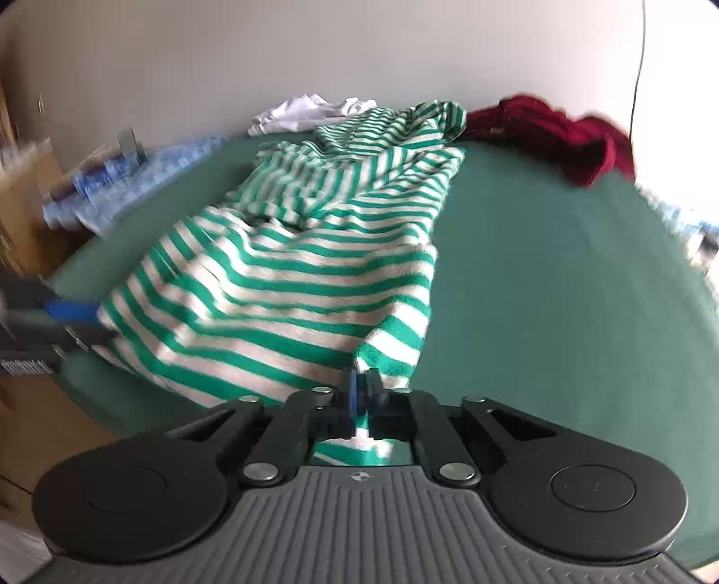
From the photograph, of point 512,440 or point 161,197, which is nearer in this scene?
point 512,440

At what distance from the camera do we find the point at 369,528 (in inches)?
1.70

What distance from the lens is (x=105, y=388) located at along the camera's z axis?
18.3 cm

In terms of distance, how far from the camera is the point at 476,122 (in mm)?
485

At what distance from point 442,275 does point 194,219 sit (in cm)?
22.5

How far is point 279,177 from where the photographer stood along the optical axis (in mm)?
353

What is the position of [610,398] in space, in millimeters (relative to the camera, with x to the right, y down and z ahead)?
(154, 66, 160)

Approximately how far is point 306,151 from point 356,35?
0.44 m

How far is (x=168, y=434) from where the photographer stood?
64 millimetres

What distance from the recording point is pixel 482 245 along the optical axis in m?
0.29

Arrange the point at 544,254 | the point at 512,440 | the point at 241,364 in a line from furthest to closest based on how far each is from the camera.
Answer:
the point at 544,254 > the point at 241,364 > the point at 512,440

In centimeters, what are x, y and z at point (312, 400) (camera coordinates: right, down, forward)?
(-1.5, 3.0, 9.2)

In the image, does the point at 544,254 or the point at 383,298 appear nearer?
the point at 383,298

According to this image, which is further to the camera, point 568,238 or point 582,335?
point 568,238

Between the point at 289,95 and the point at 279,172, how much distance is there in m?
0.51

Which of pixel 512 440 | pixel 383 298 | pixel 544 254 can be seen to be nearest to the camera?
pixel 512 440

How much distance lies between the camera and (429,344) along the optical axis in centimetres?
21.7

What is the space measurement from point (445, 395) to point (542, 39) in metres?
0.74

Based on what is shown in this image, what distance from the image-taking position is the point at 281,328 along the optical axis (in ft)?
0.62

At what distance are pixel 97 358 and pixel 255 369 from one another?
159 mm

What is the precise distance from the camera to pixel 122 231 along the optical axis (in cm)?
38.0

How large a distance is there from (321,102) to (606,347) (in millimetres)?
720

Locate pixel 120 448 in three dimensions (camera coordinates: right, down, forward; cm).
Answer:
(-5.4, 3.4, 5.4)
